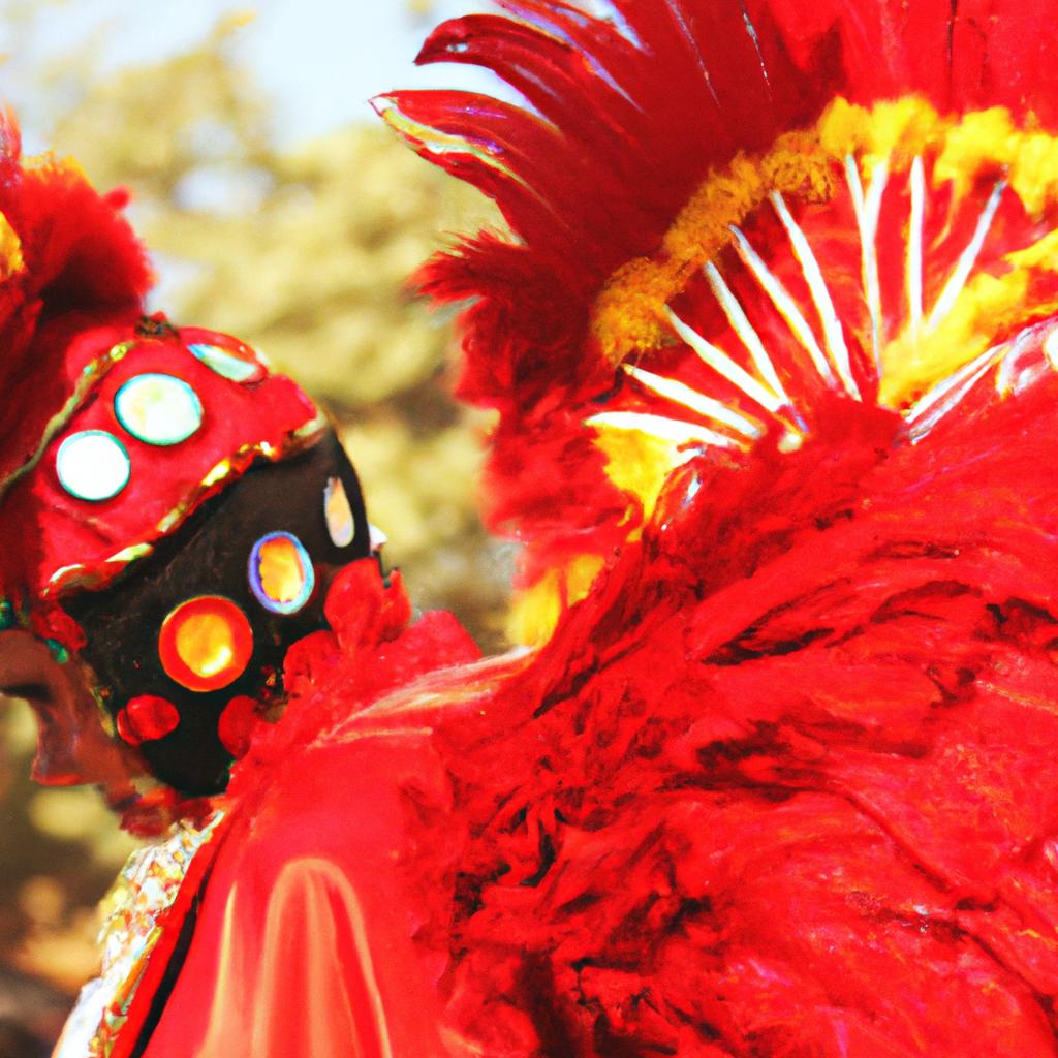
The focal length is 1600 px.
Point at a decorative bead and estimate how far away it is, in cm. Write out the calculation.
Location: (206, 644)
Edges: (173, 678), (238, 608)
Span in the image = √((238 − 173)² + (678 − 608)²) = 96 px
Actual span ≈ 4.9 cm
Distance = focal length × actual span ÷ span in the image = 1600 × 4.9 ÷ 96 = 81.7 cm
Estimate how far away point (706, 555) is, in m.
0.660
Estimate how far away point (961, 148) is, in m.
0.744
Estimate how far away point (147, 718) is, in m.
0.811
